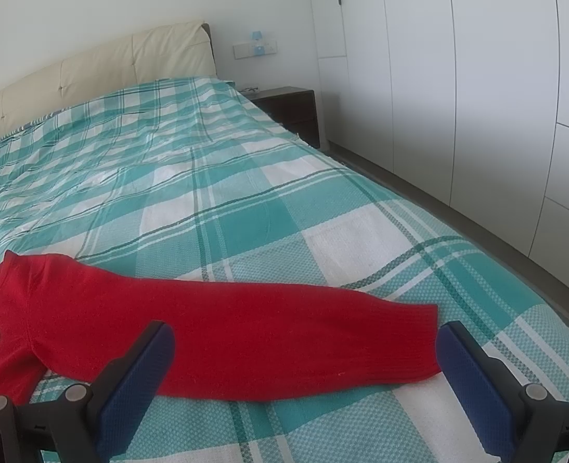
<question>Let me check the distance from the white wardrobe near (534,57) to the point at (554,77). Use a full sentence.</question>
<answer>The real-world distance between the white wardrobe near (534,57) and the point at (554,77) is approximately 8.0 centimeters.</answer>
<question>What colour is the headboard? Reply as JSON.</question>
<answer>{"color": "cream"}</answer>
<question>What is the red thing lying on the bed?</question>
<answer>It is a red piece of clothing with a long sleeve stretched out.</answer>
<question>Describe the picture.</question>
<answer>A red long-sleeved garment lies on a bed with a teal-and-white checked cover, between two gripper fingers, with white cupboards and a dark bedside table behind.</answer>
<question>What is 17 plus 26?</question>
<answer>17 plus 26 is 43.</answer>
